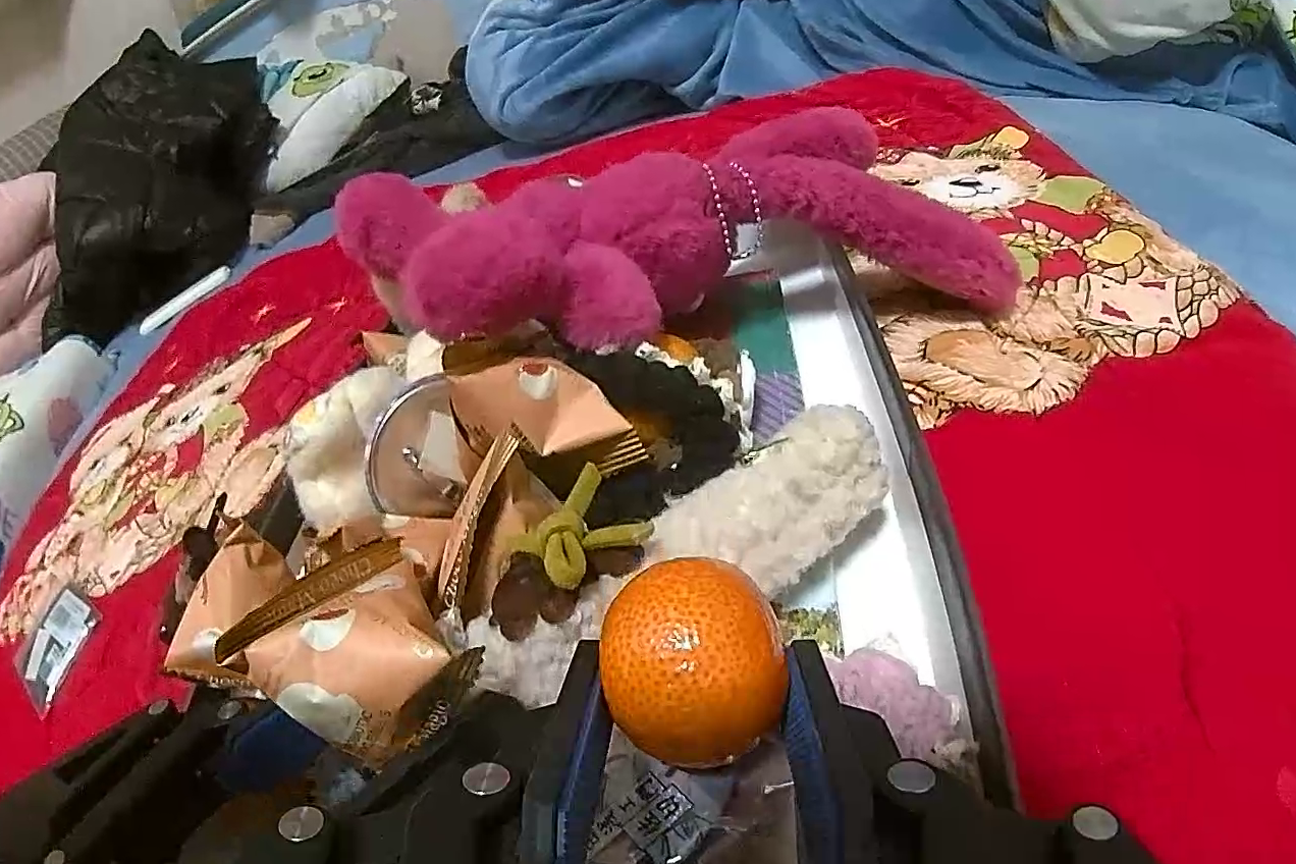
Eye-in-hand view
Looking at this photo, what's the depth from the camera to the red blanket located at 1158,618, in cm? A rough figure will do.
13
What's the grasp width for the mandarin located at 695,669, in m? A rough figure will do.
0.03
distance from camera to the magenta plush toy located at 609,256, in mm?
175
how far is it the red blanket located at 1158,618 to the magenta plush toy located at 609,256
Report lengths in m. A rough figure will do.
0.18
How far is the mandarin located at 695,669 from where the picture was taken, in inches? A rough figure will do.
4
